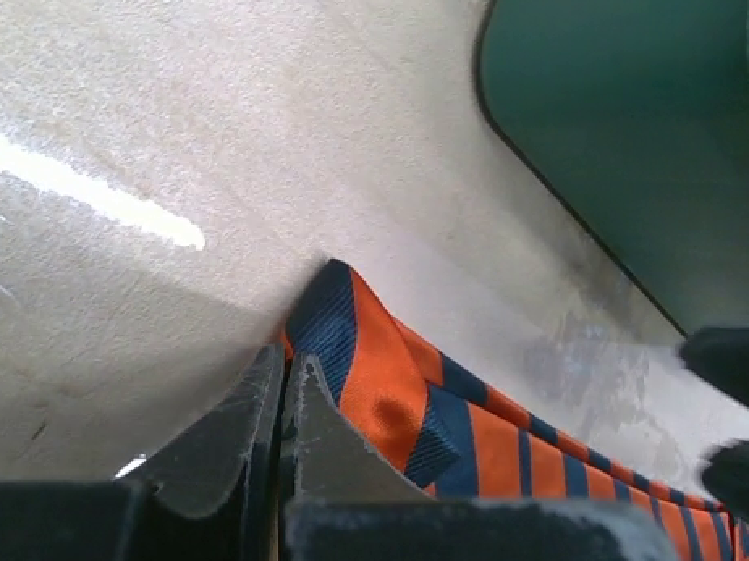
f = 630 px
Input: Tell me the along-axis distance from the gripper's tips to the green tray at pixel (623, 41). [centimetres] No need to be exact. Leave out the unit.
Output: 7
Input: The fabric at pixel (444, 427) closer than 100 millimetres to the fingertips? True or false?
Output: true
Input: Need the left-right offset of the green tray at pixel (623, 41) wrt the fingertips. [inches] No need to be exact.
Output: right 3
